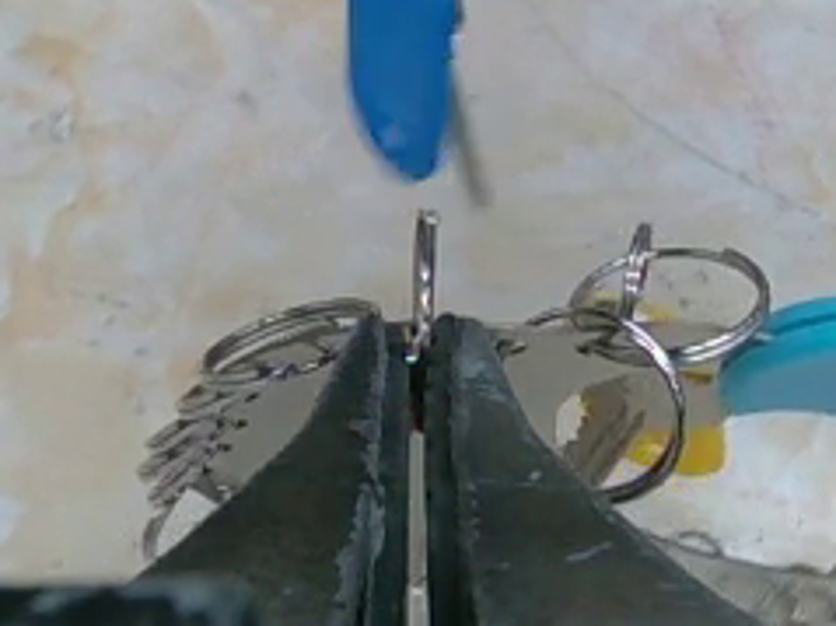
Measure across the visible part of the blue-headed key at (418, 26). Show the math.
Actual size ≈ 1.6 cm
Edges: (348, 30), (460, 25)
Apparent size = √((460 − 348)² + (30 − 25)²) = 112 px
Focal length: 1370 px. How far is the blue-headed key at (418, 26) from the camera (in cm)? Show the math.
Depth = focal length × actual size ÷ apparent size = 1370 × 1.6 ÷ 112 = 19.6 cm
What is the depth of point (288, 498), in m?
0.095
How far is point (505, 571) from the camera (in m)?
0.082
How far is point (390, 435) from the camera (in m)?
0.110
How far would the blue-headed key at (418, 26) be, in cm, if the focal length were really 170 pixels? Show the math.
Depth = focal length × actual size ÷ apparent size = 170 × 1.6 ÷ 112 = 2.4 cm
